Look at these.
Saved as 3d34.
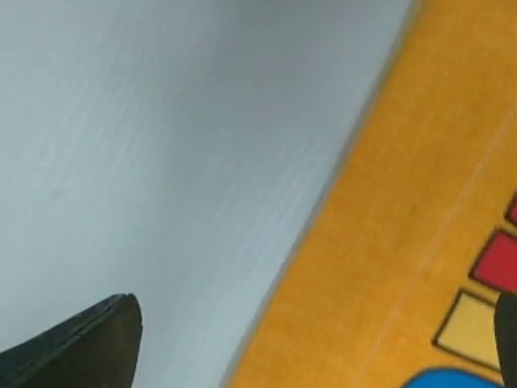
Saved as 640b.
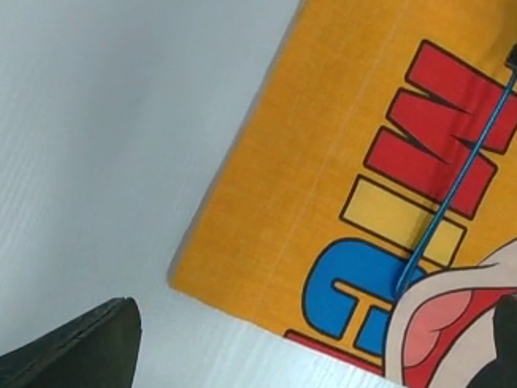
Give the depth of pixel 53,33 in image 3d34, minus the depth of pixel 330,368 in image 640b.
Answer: -11.6 centimeters.
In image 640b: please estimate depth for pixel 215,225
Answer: 33.0 centimeters.
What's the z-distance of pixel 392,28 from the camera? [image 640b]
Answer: 32.9 centimeters.
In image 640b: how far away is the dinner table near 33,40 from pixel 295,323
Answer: 19.7 centimeters.
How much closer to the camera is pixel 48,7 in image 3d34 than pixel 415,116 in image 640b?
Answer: 10.6 centimeters.
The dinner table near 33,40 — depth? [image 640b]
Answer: 31.1 centimeters.
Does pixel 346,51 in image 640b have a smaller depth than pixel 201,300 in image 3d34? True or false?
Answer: False.
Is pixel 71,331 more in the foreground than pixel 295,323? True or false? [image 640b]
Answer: True.
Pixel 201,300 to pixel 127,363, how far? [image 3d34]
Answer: 10.9 centimeters.
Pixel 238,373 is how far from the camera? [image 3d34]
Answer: 25.8 centimeters.
